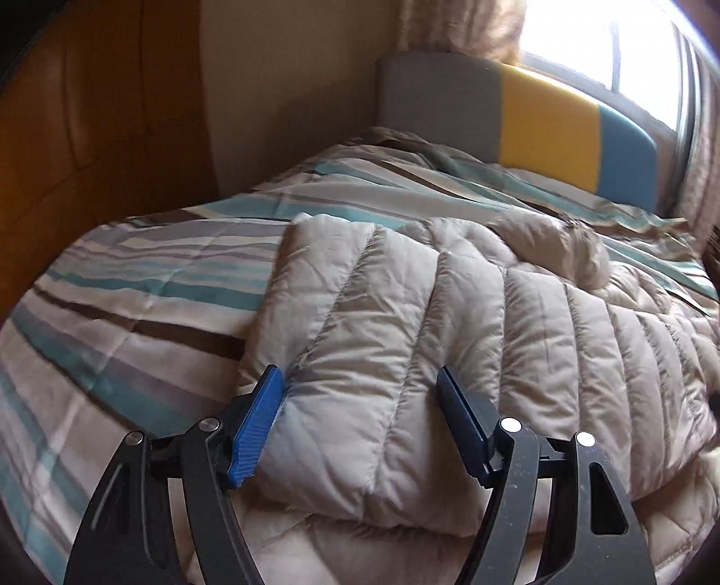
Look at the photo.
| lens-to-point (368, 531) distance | 10 cm |
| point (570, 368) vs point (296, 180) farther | point (296, 180) |
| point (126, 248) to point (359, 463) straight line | 43 cm |
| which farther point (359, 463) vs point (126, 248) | point (126, 248) |
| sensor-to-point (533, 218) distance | 24 cm |
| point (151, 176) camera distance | 87 cm |
